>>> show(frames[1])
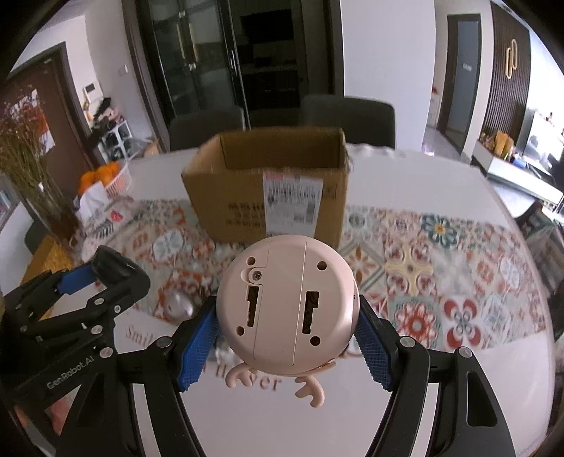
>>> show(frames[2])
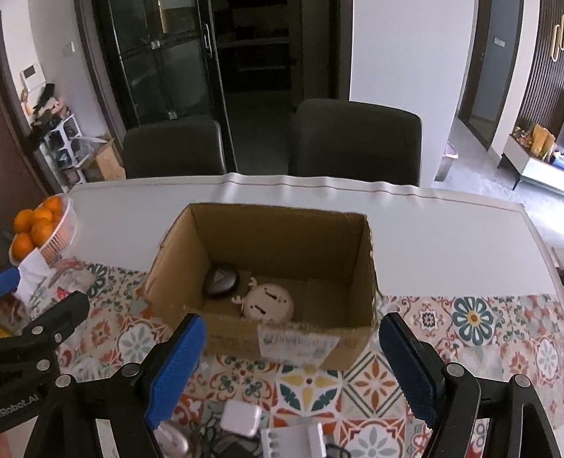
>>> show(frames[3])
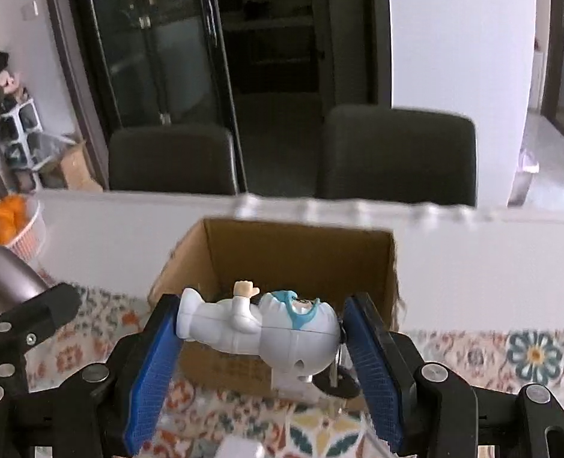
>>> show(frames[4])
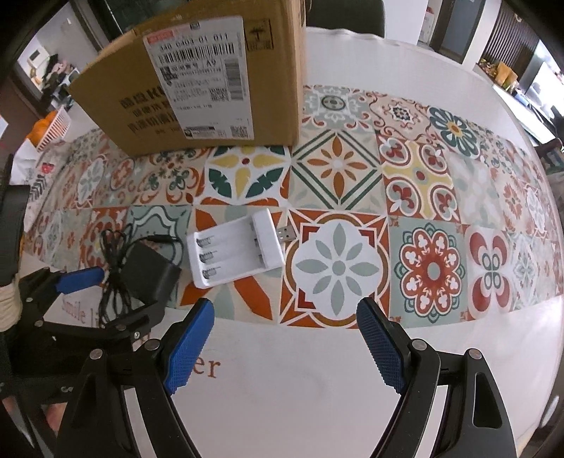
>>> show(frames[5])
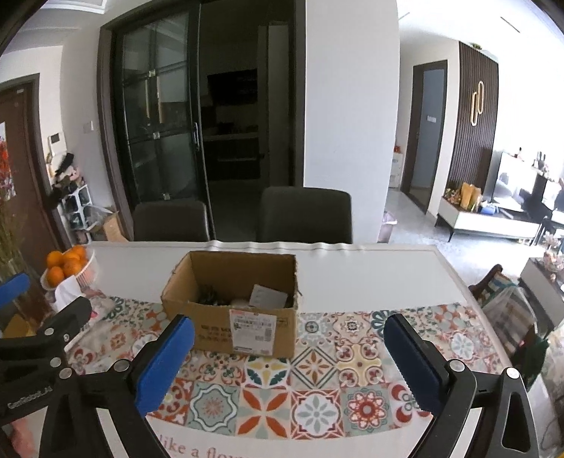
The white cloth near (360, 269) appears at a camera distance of sixty-five centimetres.
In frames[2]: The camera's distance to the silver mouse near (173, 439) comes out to twenty-three centimetres.
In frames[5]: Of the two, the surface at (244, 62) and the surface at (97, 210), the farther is the surface at (244, 62).
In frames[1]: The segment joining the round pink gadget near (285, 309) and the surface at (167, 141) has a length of two hundred twelve centimetres.
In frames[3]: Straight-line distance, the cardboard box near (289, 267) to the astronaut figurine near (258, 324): thirty-six centimetres.
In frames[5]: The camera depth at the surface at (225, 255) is forty-seven centimetres.
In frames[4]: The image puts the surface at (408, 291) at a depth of sixteen centimetres.
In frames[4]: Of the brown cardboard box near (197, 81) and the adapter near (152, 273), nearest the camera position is the brown cardboard box.
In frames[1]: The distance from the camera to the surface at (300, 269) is ten centimetres.
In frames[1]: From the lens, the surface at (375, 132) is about sixty-eight centimetres away.
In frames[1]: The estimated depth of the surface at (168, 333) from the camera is twenty-eight centimetres.
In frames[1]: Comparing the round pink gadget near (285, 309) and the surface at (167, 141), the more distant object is the surface at (167, 141).
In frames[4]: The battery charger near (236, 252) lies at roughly seventeen centimetres from the camera.
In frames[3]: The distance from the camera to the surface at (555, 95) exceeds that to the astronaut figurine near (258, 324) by two hundred sixty-one centimetres.
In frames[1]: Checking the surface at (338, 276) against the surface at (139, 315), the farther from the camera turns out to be the surface at (139, 315).
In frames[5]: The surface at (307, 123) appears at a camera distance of one hundred thirty-four centimetres.
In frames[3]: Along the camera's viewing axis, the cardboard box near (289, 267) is forty-six centimetres out.
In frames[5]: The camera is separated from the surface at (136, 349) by forty centimetres.
